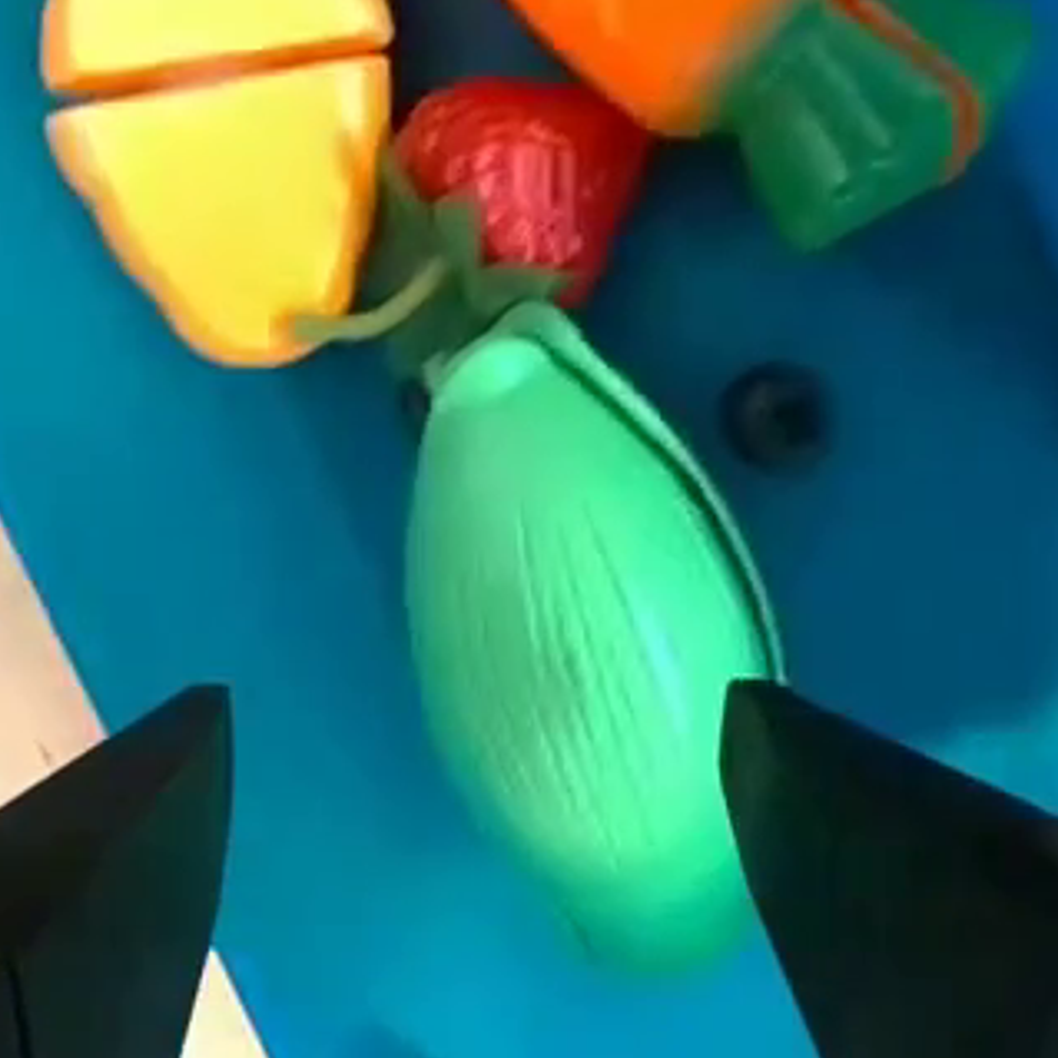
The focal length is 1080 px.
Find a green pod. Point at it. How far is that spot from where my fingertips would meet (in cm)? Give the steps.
Where the fingertips would meet: pixel (494, 725), depth: about 10.9 cm
Green pod: pixel (585, 601), depth: about 13.4 cm
Ahead = object depth - fingertip depth = 13.4 - 10.9 = 2.5 cm
Right of the fingertips: about 1.4 cm
Down from the fingertips: about -1.1 cm
Total distance = sqrt(ahead^2 + right^2 + down^2) = sqrt(2.5^2 + 1.4^2 + (-1.1)^2) = 3.1 cm
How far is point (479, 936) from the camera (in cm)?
16.1
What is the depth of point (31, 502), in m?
0.13
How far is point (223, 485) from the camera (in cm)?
16.0
